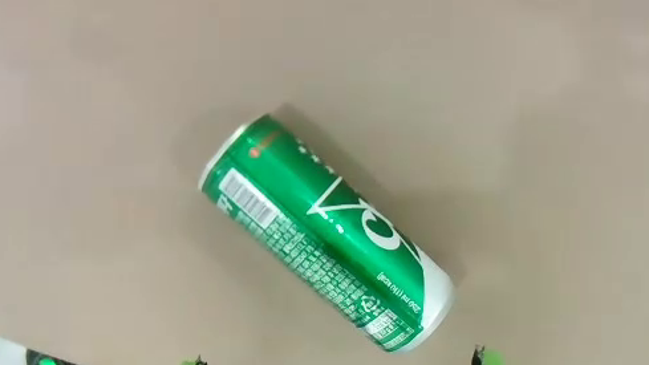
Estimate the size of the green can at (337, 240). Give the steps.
Physical size ~ 13.4 cm
Endpoints: (225, 144), (436, 326)
Size in the image = sqrt((436 - 225)**2 + (326 - 144)**2) = 279 px
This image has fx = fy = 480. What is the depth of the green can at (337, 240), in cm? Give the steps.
Depth = focal length * physical size / size in the image = 480 * 13.4 / 279 = 23.1 cm
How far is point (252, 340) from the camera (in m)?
0.33
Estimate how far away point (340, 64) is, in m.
0.24
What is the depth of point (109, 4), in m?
0.26
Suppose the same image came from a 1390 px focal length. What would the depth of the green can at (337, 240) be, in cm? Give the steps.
Depth = focal length * physical size / size in the image = 1390 * 13.4 / 279 = 66.8 cm
